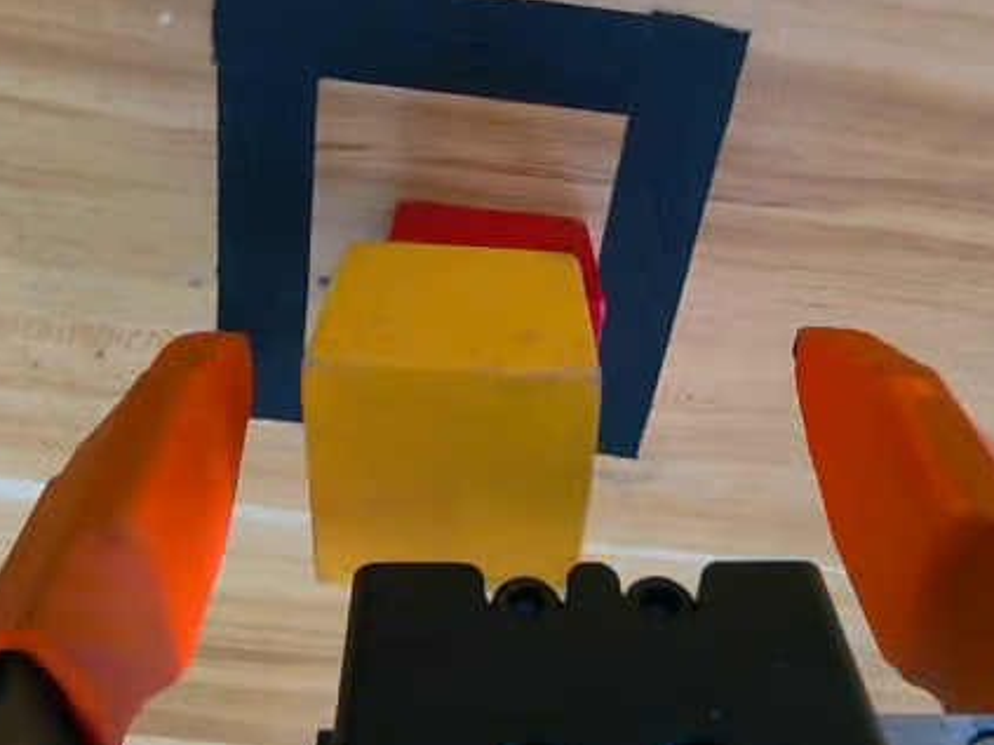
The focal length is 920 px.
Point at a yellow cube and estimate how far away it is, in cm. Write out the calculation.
Position in the image: (450, 386)
Endpoints: (303, 410), (597, 413)
Size in the image = √((597 − 303)² + (413 − 410)²) = 294 px
Actual size ≈ 3.9 cm
Depth = focal length × actual size / size in the image = 920 × 3.9 / 294 = 12.2 cm
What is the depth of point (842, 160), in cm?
19.0
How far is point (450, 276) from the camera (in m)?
0.14
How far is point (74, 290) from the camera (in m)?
0.20
